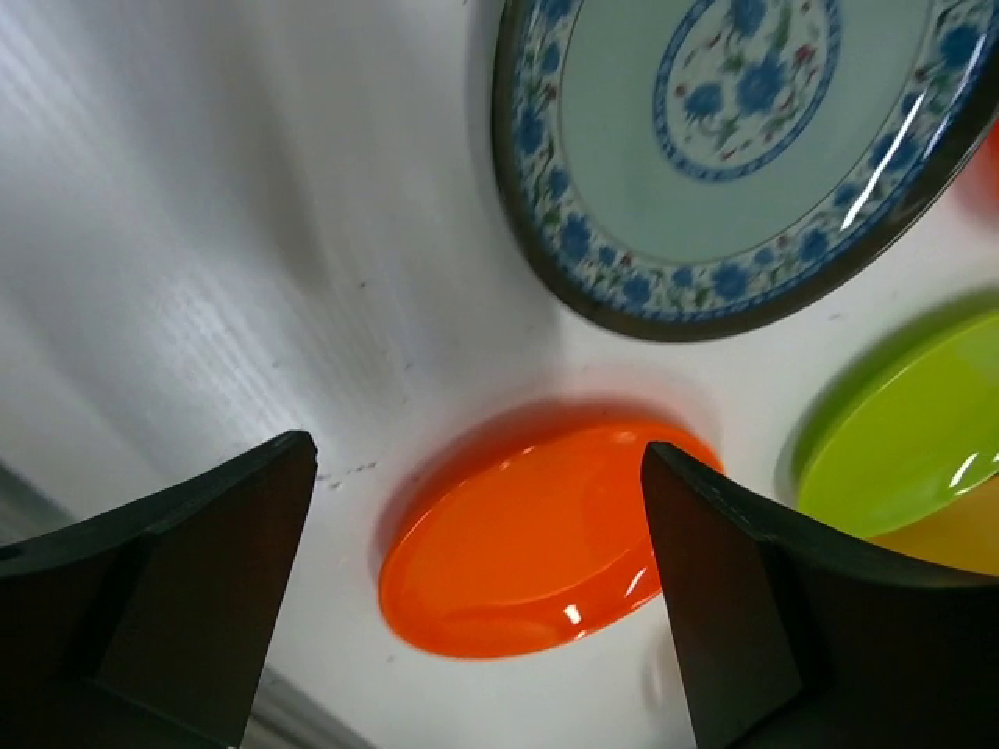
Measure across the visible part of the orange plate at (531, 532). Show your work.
True size: about 14.3 cm
Edges: (380, 607), (710, 449)
Size in the image = sqrt((710 - 380)^2 + (607 - 449)^2) = 366 px
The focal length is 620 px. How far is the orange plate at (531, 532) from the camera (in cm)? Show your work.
Distance from the camera = focal length * true size / size in the image = 620 * 14.3 / 366 = 24.2 cm
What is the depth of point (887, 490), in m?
0.326
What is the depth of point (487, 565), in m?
0.263
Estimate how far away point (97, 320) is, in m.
0.152
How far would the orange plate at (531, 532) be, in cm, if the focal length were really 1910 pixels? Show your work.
Distance from the camera = focal length * true size / size in the image = 1910 * 14.3 / 366 = 74.6 cm
